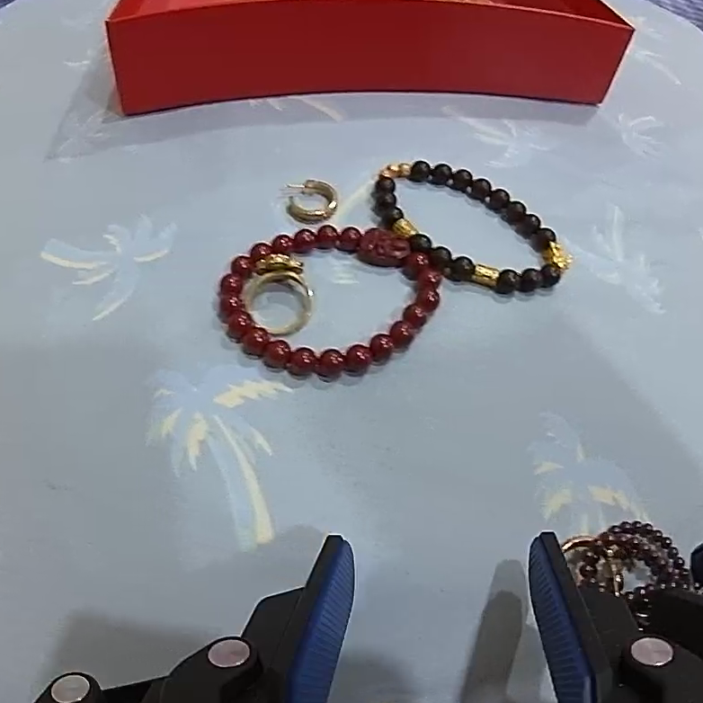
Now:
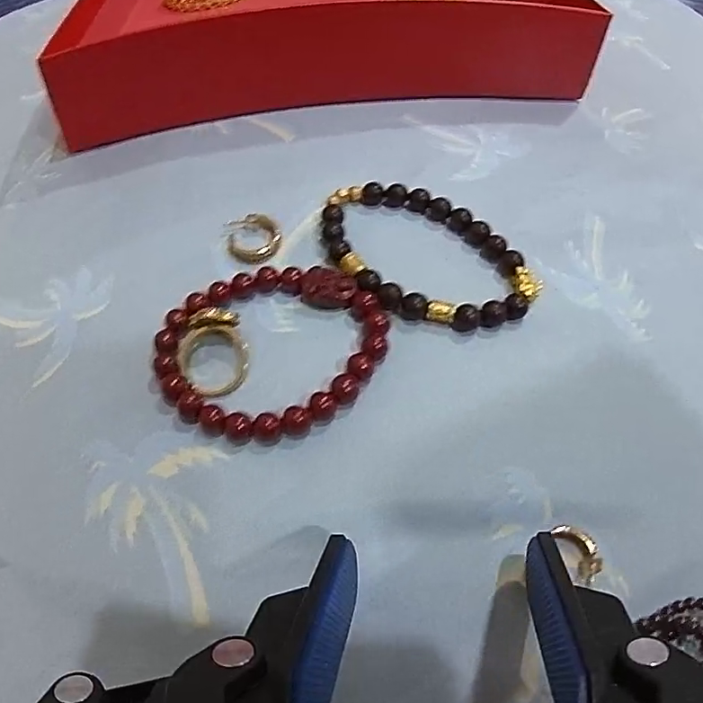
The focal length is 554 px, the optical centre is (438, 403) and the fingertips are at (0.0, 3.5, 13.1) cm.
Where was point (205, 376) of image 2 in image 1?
[268, 317]
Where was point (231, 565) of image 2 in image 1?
[293, 487]
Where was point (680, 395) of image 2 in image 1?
[691, 362]
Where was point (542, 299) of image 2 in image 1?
[571, 272]
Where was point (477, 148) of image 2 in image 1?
[510, 140]
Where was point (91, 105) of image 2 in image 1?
[147, 72]
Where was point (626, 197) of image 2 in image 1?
[642, 193]
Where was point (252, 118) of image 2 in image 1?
[297, 97]
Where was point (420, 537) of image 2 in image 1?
[469, 467]
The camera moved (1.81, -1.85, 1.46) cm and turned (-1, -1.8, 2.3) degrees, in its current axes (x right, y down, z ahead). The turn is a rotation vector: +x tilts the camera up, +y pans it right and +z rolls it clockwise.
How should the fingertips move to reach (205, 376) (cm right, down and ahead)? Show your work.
Match in image 1: (268, 317)
Lens distortion: too large to triangulate
Estimated depth: about 14.3 cm
Right of the camera: about -6.4 cm
Down from the camera: about -0.8 cm
Offset = (right, down, depth) - fingertips = (-6.4, -0.8, 14.3) - (0.0, 3.5, 13.1) = (-6.4, -4.3, 1.2) cm
Is that point where the fingertips would close? no
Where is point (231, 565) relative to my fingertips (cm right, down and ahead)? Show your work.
Match in image 1: (293, 487)
Lens distortion: too large to triangulate
Estimated depth: about 12.1 cm
Right of the camera: about -4.9 cm
Down from the camera: about 3.8 cm
Offset = (right, down, depth) - fingertips = (-4.9, 3.8, 12.1) - (0.0, 3.5, 13.1) = (-4.9, 0.3, -1.0) cm
Is that point where the fingertips would close? maybe
